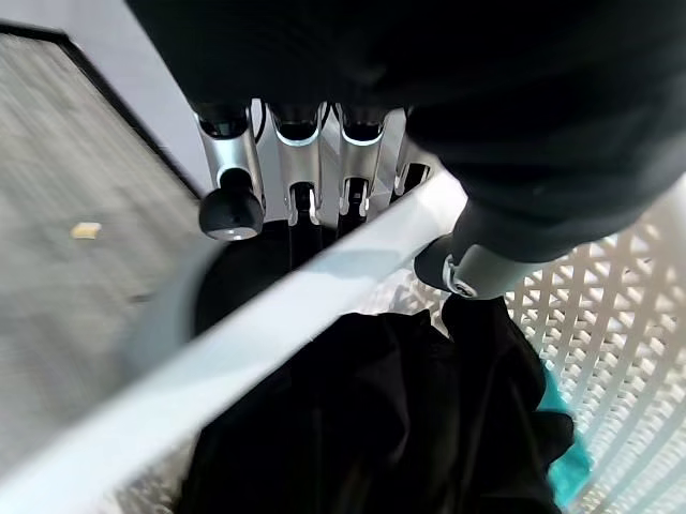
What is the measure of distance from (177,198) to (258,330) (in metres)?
1.17

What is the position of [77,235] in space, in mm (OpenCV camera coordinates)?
(-660, -103, 809)

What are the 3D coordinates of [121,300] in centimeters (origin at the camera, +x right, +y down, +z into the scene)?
(-53.9, 5.4, 78.9)

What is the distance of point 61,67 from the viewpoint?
107.9cm

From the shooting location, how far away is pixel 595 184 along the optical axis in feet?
0.20

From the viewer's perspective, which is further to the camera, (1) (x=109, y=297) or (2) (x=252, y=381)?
(1) (x=109, y=297)

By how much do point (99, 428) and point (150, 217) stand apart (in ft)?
3.47

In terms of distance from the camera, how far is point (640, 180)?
0.06 meters

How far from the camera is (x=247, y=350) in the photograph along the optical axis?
0.10 meters

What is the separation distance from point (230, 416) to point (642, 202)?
0.14 metres

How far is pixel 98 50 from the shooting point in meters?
1.09

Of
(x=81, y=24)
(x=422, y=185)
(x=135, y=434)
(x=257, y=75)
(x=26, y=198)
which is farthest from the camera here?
(x=81, y=24)

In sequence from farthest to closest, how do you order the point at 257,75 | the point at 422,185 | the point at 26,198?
the point at 26,198
the point at 422,185
the point at 257,75

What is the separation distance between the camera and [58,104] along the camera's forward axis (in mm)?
988

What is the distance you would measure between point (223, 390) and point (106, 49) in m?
1.47

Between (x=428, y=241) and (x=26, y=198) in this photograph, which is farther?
(x=26, y=198)

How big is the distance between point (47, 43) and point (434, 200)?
63.78 inches

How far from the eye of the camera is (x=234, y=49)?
0.206 ft

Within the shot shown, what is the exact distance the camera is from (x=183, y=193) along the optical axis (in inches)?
44.57

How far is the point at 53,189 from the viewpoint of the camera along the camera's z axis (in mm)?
834

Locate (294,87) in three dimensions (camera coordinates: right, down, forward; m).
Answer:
(-0.011, -0.039, 0.068)

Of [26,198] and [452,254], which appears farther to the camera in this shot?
[26,198]
